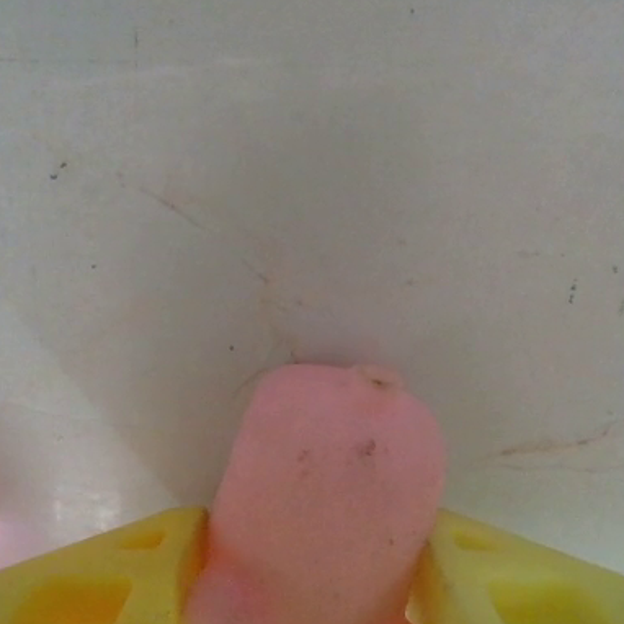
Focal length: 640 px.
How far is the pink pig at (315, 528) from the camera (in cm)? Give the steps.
Real span ≈ 2.8 cm
Edges: (210, 521), (426, 537)
Apparent span = √((426 - 210)² + (537 - 521)²) = 217 px
Distance = focal length · real span / apparent span = 640 · 2.8 / 217 = 8.3 cm
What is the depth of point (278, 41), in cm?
8.7
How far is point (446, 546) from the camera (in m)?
0.078
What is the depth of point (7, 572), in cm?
7.1
